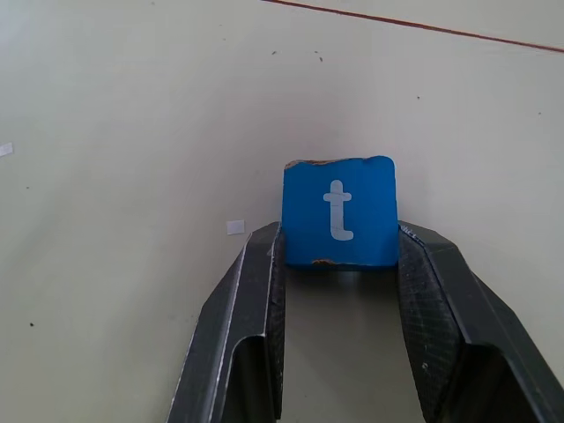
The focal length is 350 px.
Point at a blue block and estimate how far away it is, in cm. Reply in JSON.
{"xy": [339, 211], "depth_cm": 9.8}
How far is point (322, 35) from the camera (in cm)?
14.6
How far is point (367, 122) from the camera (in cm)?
12.4
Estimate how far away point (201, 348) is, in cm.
6.0
